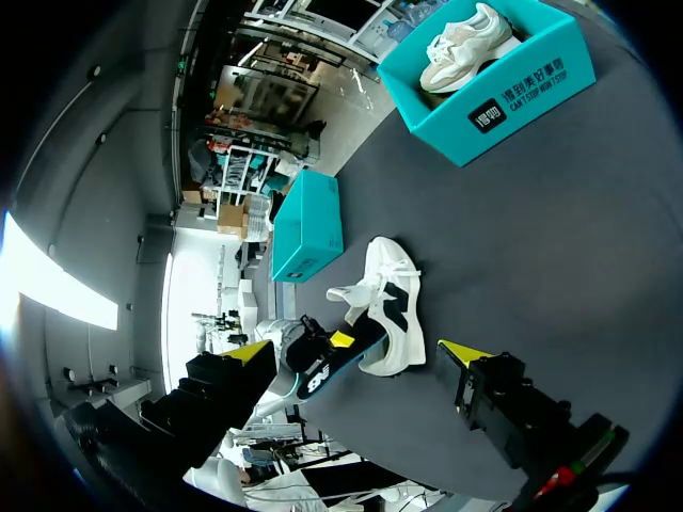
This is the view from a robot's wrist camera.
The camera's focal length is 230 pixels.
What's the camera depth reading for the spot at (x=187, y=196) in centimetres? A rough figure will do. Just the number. 369
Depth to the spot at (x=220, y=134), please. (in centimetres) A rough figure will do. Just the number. 235
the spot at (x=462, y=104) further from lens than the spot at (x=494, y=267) no
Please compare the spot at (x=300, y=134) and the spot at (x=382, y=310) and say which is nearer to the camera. spot at (x=382, y=310)
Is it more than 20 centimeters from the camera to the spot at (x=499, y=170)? yes
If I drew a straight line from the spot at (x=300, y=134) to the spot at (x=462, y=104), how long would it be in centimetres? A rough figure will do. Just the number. 355
